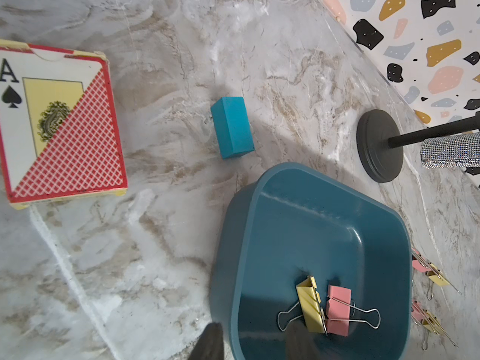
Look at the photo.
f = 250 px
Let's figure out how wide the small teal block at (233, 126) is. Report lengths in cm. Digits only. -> 3.4
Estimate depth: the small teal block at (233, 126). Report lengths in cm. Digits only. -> 23.6
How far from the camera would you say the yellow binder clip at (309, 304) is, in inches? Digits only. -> 10.7
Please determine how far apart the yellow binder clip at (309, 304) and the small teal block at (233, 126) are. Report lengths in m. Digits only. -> 0.191
